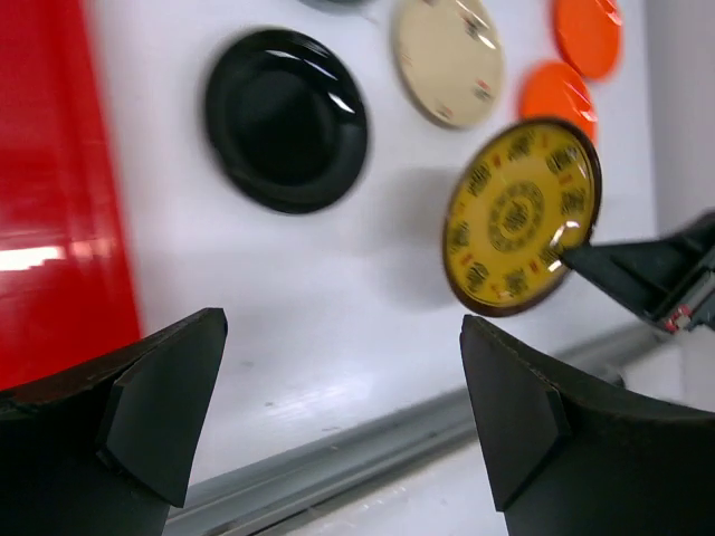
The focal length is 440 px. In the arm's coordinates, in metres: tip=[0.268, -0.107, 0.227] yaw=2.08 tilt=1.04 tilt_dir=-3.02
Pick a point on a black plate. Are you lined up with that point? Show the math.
Black plate: pixel (286, 120)
Going straight down, the gripper lands at: (195, 303)
Error right in the image ≈ 0.067 m
Error up in the image ≈ 0.153 m
Image right, in the arm's axes = (cos(yaw), sin(yaw)) = (cos(2.08), sin(2.08)) = (-0.487, 0.873)
Image up, in the arm's axes = (-sin(yaw), cos(yaw)) = (-0.873, -0.487)
Move = error right × image right + error up × image up = 0.067 × (-0.487, 0.873) + 0.153 × (-0.873, -0.487) = (-0.166, -0.016) m
New position = tip + move = (0.268, -0.107) + (-0.166, -0.016) = (0.102, -0.123) m
Length of the move = √((-0.166)² + (-0.016)²) = 0.167 m
Lined up (within 0.02 m)? 0.167 ≥ 0.02, so no
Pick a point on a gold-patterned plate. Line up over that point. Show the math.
Gold-patterned plate: pixel (525, 203)
Going straight down, the gripper lands at: (195, 303)
Error right in the image ≈ 0.212 m
Error up in the image ≈ 0.078 m
Image right, in the arm's axes = (cos(yaw), sin(yaw)) = (cos(2.08), sin(2.08)) = (-0.487, 0.873)
Image up, in the arm's axes = (-sin(yaw), cos(yaw)) = (-0.873, -0.487)
Move = error right × image right + error up × image up = 0.212 × (-0.487, 0.873) + 0.078 × (-0.873, -0.487) = (-0.171, 0.147) m
New position = tip + move = (0.268, -0.107) + (-0.171, 0.147) = (0.097, 0.040) m
Length of the move = √((-0.171)² + 0.147²) = 0.225 m
Lined up before moving (within 0.02 m)? 0.225 ≥ 0.02, so no
